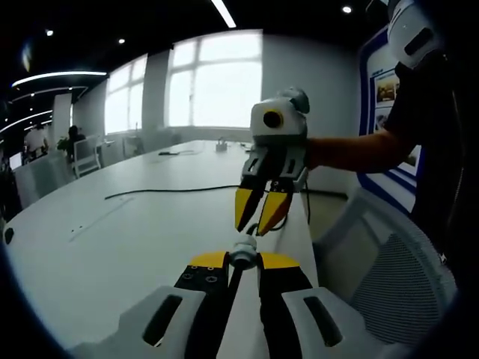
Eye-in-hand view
Please work out how wide the gland @ [243, 253] is.
about 2.0 centimetres
